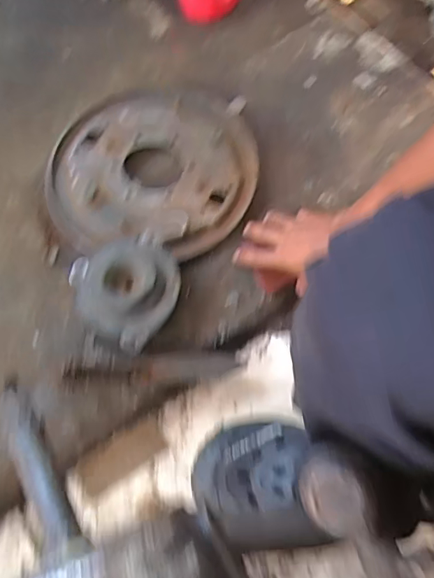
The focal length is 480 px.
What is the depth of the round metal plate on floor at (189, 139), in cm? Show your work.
Opposite edges: (44, 174), (259, 174)
Actual size: about 31.9 cm
Apparent size = 259 - 44 = 215 px
Distance from the camera = focal length * actual size / apparent size = 480 * 31.9 / 215 = 71.2 cm
